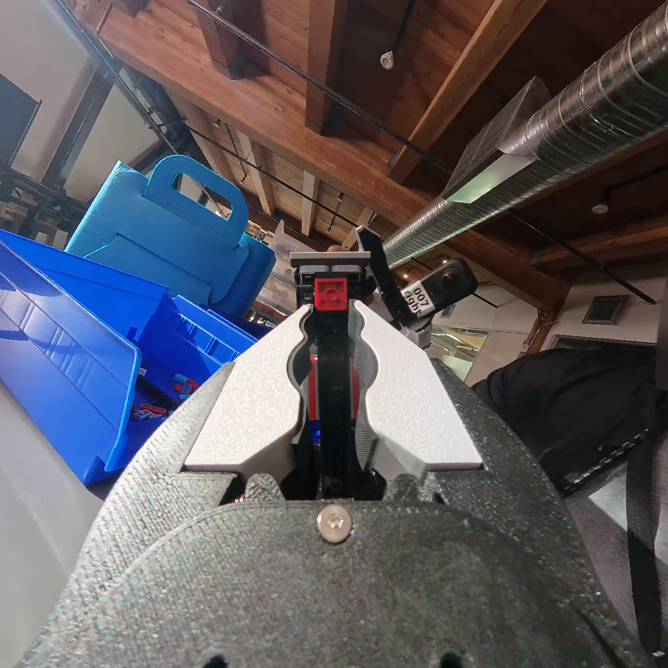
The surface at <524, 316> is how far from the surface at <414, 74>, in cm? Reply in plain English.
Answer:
Measured in 3D, the distance from the surface at <414, 74> to the surface at <524, 316> is 390.8 cm.
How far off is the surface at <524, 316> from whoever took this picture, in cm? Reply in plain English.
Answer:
The z-distance from the camera to the surface at <524, 316> is 474.9 cm.
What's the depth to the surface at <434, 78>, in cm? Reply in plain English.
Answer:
The distance from the camera to the surface at <434, 78> is 253.5 cm.
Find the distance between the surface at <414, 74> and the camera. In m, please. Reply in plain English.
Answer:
The camera is separated from the surface at <414, 74> by 2.584 m.
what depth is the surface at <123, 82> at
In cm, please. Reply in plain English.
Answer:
The depth of the surface at <123, 82> is 378.1 cm.
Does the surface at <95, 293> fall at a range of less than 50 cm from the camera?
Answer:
Yes.
